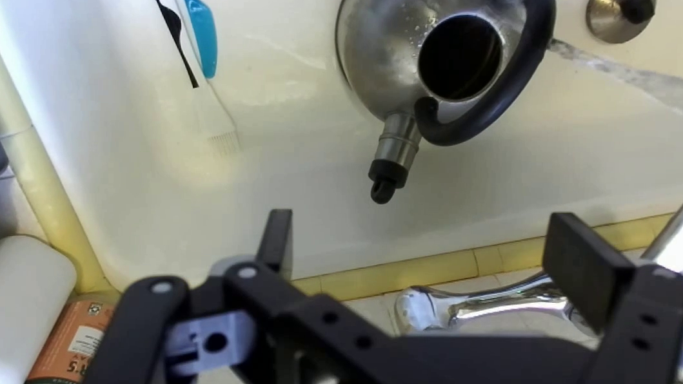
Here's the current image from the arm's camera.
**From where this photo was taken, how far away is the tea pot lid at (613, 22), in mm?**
528 mm

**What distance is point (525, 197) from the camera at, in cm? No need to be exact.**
49 cm

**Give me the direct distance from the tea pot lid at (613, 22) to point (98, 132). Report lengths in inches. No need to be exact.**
22 in

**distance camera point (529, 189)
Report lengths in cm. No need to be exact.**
50 cm

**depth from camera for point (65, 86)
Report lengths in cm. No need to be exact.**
38 cm

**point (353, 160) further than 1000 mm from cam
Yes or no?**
No

